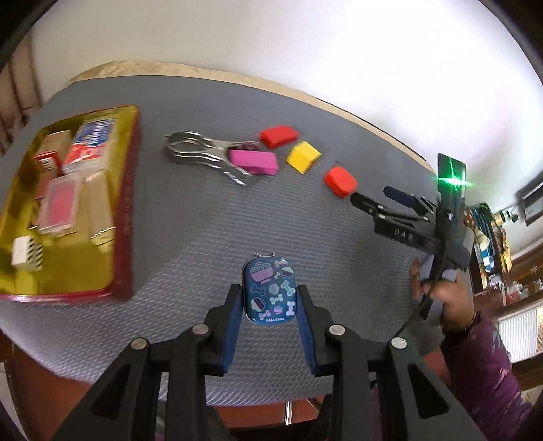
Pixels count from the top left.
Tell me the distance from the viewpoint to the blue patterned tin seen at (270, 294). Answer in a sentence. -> In this image, the depth of the blue patterned tin seen at (270, 294) is roughly 106 millimetres.
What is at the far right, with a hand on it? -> A black hand-held gripper
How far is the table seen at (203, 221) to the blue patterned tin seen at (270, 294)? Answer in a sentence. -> The table seen at (203, 221) and the blue patterned tin seen at (270, 294) sit about 129 millimetres from each other.
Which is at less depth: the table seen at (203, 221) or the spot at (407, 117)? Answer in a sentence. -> Between the table seen at (203, 221) and the spot at (407, 117), the one more in the foreground is the table seen at (203, 221).
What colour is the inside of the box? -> Yellow
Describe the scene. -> A dark grey table holds an open box of assorted items on the left, with a metal tool and a few small coloured blocks near the far edge. In the foreground, black gripper jaws are around a small blue patterned object. On the right, a person's hand holds another black gripper device.
